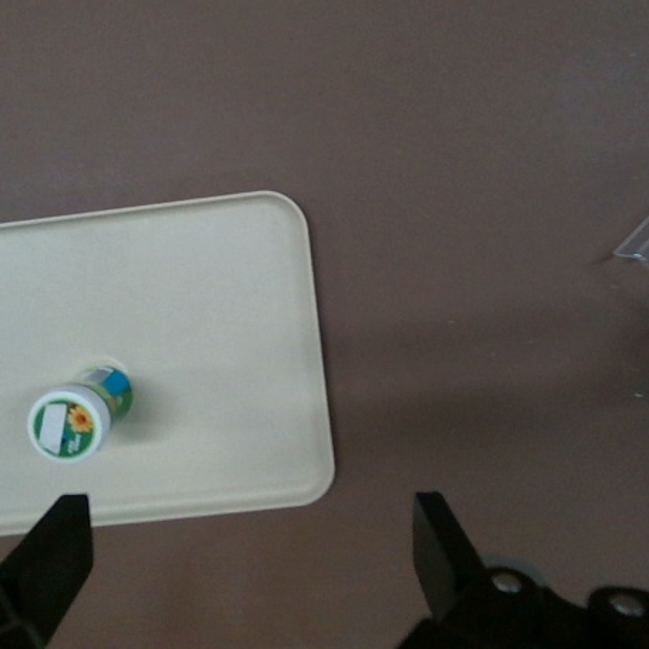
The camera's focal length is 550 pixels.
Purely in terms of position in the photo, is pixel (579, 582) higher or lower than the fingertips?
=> lower
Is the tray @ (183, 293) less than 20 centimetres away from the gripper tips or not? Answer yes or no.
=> no
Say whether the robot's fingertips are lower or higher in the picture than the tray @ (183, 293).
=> lower
